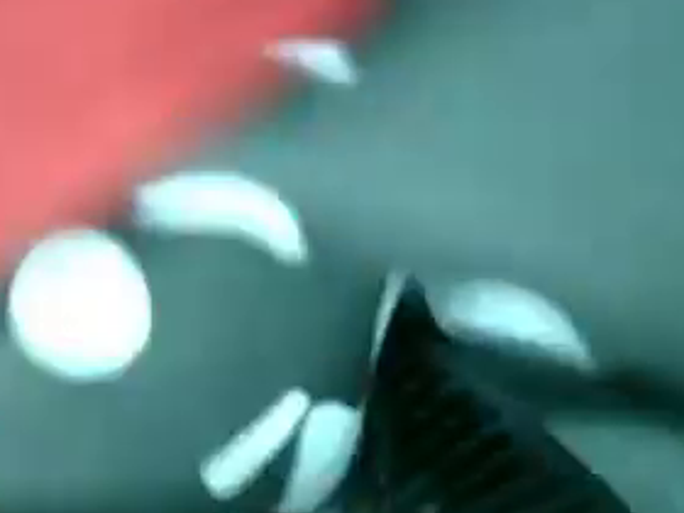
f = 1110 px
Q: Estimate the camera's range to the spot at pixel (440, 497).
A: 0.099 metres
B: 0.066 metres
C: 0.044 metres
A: A
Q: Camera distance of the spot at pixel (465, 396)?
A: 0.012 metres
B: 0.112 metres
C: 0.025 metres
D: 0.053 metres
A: B
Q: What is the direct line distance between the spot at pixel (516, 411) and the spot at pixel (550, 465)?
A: 0.008 metres.
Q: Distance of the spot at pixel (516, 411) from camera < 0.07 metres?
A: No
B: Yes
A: A
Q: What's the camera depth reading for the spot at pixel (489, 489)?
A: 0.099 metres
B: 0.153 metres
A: A
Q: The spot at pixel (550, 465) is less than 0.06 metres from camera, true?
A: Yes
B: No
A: B
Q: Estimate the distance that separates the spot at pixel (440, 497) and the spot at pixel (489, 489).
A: 0.004 metres.
